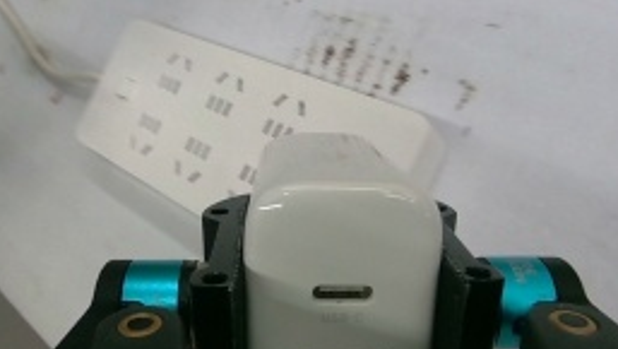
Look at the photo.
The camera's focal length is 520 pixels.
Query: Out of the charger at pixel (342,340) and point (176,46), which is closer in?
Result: charger at pixel (342,340)
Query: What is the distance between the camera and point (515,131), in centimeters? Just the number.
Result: 23.3
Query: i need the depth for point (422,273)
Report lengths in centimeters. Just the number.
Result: 8.1
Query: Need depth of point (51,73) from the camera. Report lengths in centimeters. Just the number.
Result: 39.7
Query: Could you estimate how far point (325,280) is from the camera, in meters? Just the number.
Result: 0.080
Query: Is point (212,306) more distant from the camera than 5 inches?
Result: no
